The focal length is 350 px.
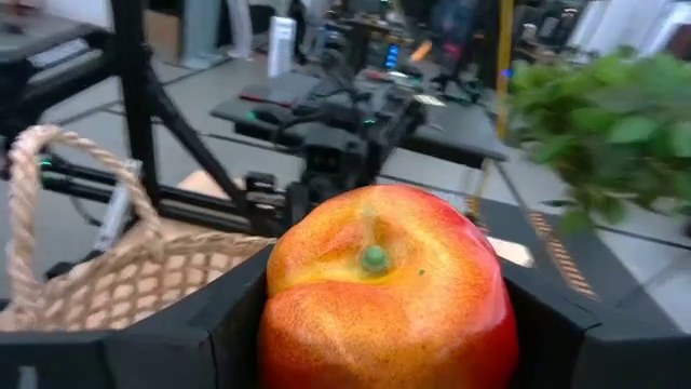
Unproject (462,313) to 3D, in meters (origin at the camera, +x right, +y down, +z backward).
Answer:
(0.023, 0.022, -0.066)

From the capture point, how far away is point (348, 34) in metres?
3.545

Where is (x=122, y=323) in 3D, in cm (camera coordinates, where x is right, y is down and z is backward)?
(-21.9, 12.7, -34.3)

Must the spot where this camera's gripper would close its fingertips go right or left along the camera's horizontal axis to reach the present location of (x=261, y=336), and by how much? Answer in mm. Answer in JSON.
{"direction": "left", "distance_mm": 28}

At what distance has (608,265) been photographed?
2.356m

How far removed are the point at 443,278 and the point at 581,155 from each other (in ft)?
1.196

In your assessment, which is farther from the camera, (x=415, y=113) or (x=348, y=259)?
(x=415, y=113)

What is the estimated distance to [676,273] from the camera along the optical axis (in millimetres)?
2432

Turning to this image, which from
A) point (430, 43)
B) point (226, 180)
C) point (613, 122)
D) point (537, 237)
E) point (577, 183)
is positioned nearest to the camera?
point (613, 122)

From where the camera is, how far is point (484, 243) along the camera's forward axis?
0.082 m

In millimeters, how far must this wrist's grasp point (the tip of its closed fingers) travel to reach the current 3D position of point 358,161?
292

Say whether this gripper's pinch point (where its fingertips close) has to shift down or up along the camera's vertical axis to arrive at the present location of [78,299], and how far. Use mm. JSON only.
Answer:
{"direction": "down", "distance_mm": 65}

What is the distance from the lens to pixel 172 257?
0.342 meters

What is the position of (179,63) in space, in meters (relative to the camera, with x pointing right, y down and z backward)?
(-1.813, -1.477, -3.858)

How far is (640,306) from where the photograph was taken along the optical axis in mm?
2049

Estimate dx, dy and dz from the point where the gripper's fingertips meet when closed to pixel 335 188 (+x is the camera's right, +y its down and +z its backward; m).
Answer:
(-0.019, -0.027, -0.294)

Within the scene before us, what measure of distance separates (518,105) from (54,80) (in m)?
0.747

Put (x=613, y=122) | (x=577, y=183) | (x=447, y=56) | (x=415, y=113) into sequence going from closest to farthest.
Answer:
(x=613, y=122)
(x=577, y=183)
(x=415, y=113)
(x=447, y=56)

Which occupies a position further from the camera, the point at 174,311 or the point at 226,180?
the point at 226,180

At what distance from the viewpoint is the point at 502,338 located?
70mm

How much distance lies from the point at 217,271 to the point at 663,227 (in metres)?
3.980

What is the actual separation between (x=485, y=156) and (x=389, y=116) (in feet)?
1.271

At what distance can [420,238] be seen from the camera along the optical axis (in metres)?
0.077

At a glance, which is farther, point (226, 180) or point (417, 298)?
point (226, 180)

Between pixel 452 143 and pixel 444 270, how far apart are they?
33.12 inches

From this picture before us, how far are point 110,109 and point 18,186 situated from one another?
10.587 feet

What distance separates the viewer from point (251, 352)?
0.077m
